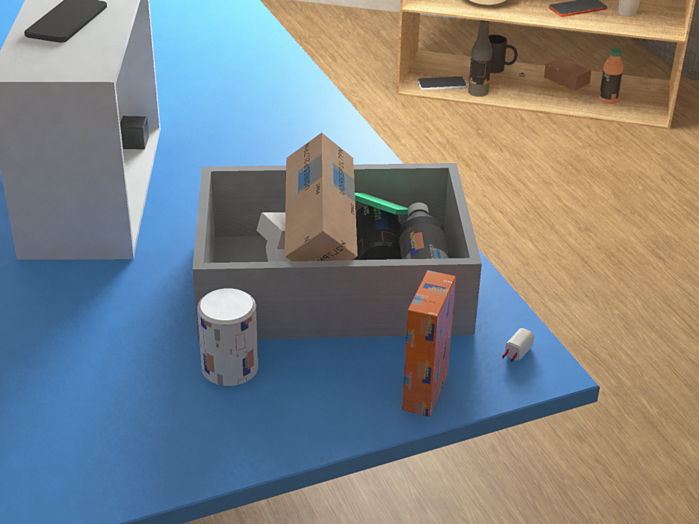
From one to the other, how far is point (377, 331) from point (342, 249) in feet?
0.442

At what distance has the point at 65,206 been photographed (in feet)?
5.569

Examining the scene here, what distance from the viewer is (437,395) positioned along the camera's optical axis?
1.506 m

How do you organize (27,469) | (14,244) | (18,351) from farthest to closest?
1. (14,244)
2. (18,351)
3. (27,469)

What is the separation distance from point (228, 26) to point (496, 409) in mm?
1232

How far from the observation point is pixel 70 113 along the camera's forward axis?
1610mm

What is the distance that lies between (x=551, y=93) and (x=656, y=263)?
86.8 centimetres

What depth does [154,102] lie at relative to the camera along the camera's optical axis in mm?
2031

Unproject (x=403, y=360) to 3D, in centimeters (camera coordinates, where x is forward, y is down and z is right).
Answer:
(157.5, 13.2, 7.2)

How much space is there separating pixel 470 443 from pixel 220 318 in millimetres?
977

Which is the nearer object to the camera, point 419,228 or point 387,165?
point 419,228

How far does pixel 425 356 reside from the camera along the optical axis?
1.432 metres

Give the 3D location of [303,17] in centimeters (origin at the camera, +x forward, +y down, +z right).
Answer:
(395.1, -82.3, -15.3)

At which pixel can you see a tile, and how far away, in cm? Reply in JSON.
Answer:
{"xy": [381, 204], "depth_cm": 166.5}

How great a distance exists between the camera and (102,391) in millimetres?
1515

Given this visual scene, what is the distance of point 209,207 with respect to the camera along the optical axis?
1682 mm

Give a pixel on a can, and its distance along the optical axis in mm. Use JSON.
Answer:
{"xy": [228, 337], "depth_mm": 1474}

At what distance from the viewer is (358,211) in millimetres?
1752

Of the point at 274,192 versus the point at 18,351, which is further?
the point at 274,192
